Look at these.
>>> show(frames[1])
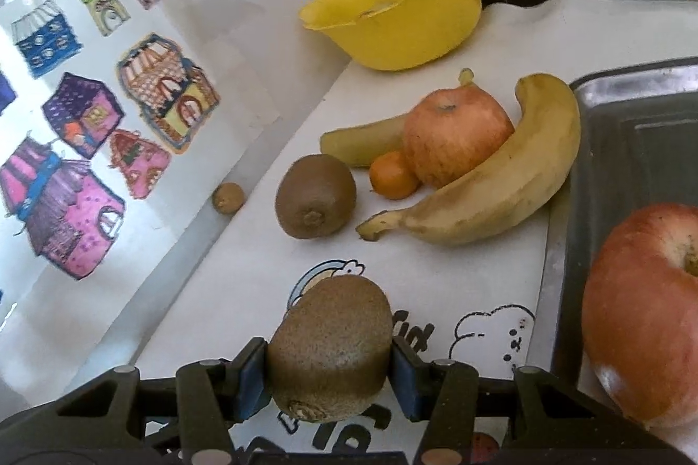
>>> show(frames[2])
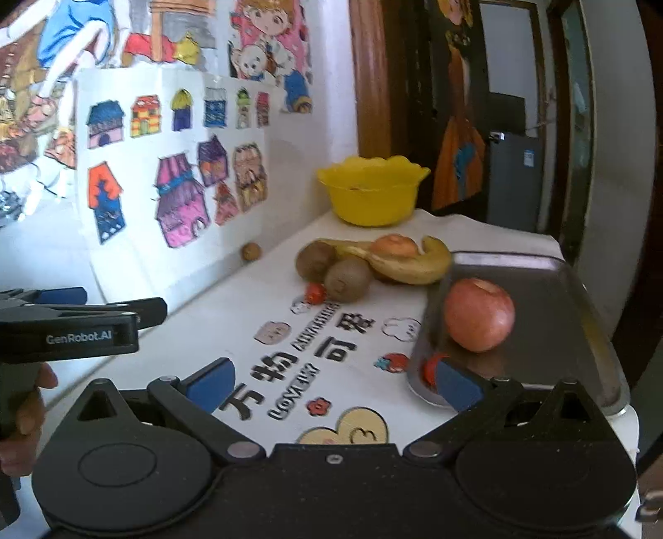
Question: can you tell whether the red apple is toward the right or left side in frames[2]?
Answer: Right.

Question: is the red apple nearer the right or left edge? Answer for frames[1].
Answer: Right.

